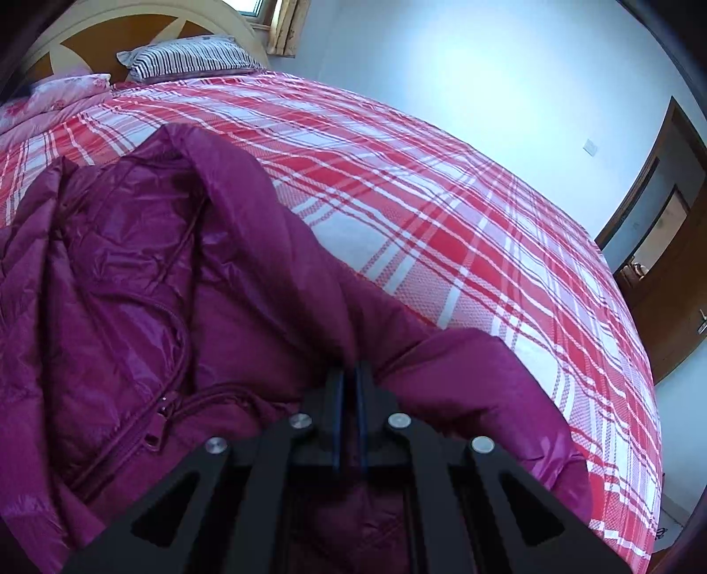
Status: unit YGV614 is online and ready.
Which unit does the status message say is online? Unit YGV614
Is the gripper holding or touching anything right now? Yes, its closed fingertips appear to be pinching the purple jacket.
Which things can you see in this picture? I can see a shiny purple jacket, a bed with a red and white plaid cover, pillows, a headboard, a curtain, a wall switch, an open door and the gripper's dark fingers.
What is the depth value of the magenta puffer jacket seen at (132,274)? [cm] 9.6 cm
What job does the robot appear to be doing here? It seems to be handling a purple jacket on a bed, perhaps to fold or move it.
